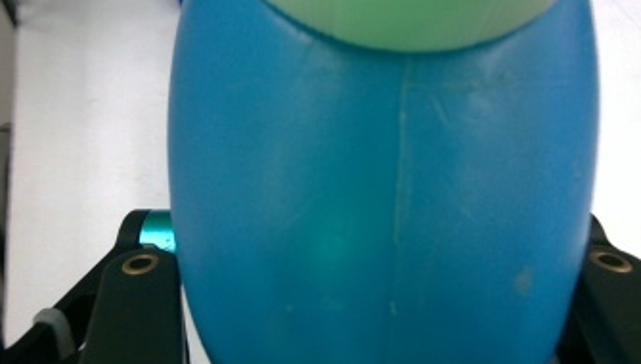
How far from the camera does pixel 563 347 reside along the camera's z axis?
2.86 inches

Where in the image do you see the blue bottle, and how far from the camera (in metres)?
(387, 211), 0.055 metres

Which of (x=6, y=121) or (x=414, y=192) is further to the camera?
(x=6, y=121)

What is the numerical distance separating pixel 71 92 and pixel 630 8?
0.44 metres

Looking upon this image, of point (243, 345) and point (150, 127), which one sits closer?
point (243, 345)

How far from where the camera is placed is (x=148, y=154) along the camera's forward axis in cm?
28.9

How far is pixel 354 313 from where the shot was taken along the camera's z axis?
59 millimetres

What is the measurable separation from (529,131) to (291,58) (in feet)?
0.11

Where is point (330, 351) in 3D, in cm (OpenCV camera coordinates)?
(0.1, 2.4, 6.1)

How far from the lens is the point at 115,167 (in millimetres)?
286

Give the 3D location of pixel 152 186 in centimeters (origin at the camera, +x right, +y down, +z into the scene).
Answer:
(-11.5, 0.3, 27.9)

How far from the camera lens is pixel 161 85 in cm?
31.3

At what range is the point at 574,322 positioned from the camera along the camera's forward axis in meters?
0.07

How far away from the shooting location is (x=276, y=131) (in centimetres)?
5.5

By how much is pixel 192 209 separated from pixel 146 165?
0.802 feet

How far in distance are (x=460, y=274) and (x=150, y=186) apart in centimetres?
25.9

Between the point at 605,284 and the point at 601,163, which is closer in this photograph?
the point at 605,284

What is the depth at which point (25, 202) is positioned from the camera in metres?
0.28
